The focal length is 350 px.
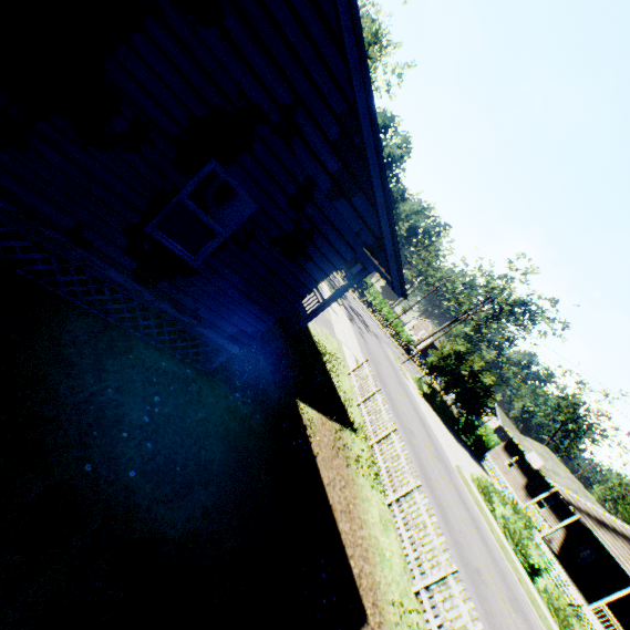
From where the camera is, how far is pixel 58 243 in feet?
17.0

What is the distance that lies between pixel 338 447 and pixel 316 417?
3.70 feet

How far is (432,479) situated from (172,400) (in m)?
15.9

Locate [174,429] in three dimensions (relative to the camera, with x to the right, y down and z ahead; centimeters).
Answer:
(-242, 196, 597)

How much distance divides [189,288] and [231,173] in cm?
222

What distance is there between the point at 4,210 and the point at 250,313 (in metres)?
4.12

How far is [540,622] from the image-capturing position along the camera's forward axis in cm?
1653

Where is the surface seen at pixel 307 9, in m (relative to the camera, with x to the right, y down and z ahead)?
(-0.11, -3.90, 4.54)

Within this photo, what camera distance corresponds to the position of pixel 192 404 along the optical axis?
267 inches

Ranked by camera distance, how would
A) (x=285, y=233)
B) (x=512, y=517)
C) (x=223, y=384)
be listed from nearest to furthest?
(x=285, y=233), (x=223, y=384), (x=512, y=517)

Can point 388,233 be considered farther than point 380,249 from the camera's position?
No

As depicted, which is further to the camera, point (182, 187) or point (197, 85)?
point (182, 187)

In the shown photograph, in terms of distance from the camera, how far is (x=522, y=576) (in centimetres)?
1959

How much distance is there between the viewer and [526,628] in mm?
14584

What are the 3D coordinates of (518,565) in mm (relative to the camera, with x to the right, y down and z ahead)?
(11621, 14345, 20785)

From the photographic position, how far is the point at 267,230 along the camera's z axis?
20.4ft

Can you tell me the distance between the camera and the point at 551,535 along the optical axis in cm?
3279

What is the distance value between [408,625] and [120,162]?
34.8ft

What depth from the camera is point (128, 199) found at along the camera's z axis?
17.1ft

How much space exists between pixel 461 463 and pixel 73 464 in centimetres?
3056

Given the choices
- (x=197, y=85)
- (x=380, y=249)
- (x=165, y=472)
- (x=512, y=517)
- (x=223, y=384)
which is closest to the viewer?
(x=197, y=85)

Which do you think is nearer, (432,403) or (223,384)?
(223,384)

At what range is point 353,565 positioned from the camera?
7687 millimetres
